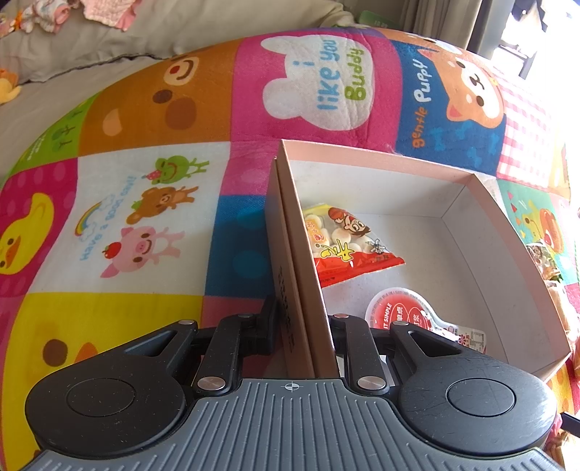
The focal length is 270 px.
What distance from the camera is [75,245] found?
0.198 metres

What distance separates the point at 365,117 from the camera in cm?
28.8

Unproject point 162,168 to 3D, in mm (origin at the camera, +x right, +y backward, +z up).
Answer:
(-144, -271, 79)

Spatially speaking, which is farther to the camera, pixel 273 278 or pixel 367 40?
pixel 367 40

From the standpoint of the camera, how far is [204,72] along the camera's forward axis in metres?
0.252

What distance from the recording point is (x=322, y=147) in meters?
0.179

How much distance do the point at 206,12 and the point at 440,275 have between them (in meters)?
0.916

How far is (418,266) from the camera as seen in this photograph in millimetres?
209

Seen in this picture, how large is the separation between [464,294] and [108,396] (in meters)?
0.244

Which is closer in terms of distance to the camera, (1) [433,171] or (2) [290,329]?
(2) [290,329]

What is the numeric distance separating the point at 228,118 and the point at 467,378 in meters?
0.300

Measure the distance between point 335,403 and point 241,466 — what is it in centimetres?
2.7

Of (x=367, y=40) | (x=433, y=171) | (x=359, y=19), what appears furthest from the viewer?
(x=359, y=19)

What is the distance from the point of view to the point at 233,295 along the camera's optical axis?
0.552 ft

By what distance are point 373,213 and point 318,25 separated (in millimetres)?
766

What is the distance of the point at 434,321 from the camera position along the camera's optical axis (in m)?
0.166

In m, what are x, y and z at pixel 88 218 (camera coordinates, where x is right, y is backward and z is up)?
(-0.214, -0.228, 0.021)

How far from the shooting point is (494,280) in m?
0.182

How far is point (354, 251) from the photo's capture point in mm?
185

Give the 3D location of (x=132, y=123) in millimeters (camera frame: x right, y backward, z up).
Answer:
(-182, -251, 132)

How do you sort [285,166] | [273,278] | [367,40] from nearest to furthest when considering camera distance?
1. [285,166]
2. [273,278]
3. [367,40]

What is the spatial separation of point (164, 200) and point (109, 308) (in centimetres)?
11.5
